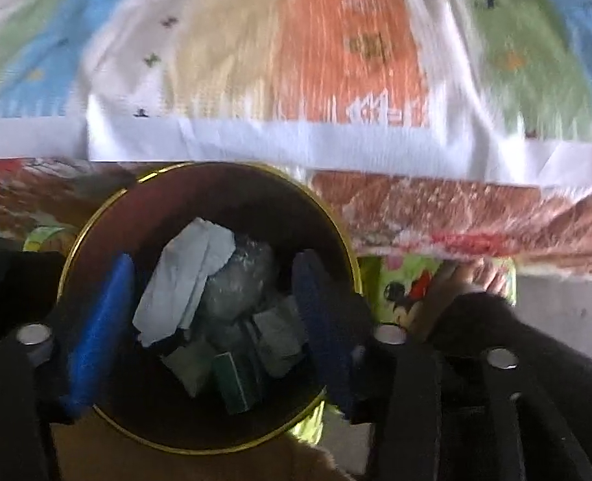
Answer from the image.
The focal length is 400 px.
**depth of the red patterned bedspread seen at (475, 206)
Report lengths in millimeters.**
331 millimeters.

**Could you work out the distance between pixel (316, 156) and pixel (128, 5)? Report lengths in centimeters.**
28.7 centimeters.

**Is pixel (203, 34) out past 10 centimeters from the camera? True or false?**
True.

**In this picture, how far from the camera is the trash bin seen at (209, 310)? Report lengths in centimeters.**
43.7 centimeters.

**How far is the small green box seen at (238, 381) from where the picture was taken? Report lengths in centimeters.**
41.2 centimeters.

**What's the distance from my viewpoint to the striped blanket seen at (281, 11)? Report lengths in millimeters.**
335 millimeters.

